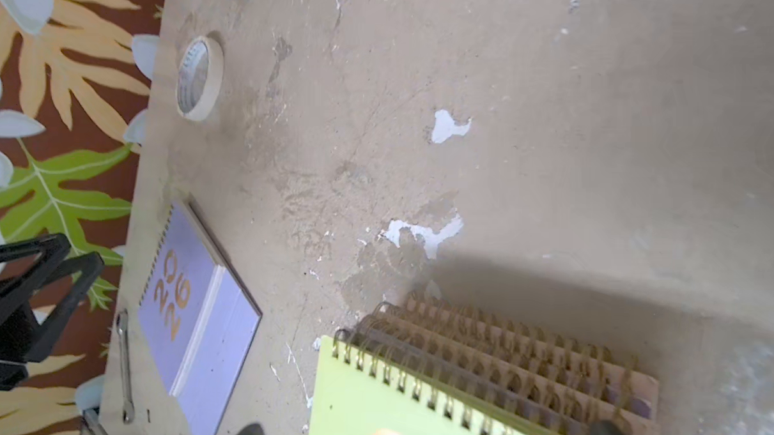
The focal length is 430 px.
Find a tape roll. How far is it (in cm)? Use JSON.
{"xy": [199, 82], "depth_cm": 50.9}
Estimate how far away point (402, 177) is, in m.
0.294
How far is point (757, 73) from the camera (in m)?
0.175
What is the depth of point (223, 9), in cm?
51.1
